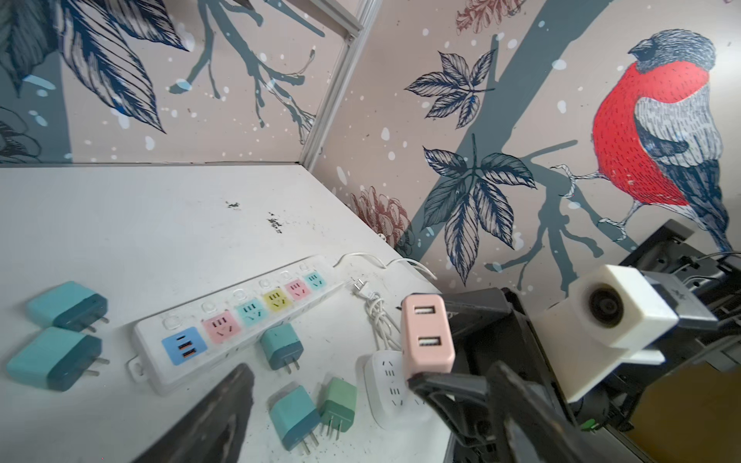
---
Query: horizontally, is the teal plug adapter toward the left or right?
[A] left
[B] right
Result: A
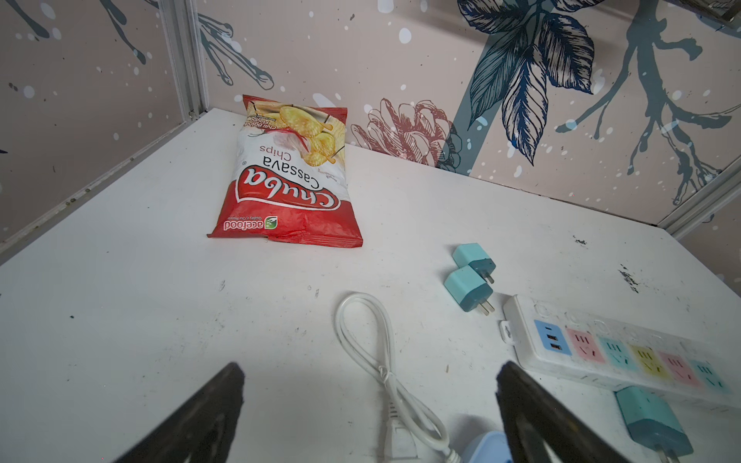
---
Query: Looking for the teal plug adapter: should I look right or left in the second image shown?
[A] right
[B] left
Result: A
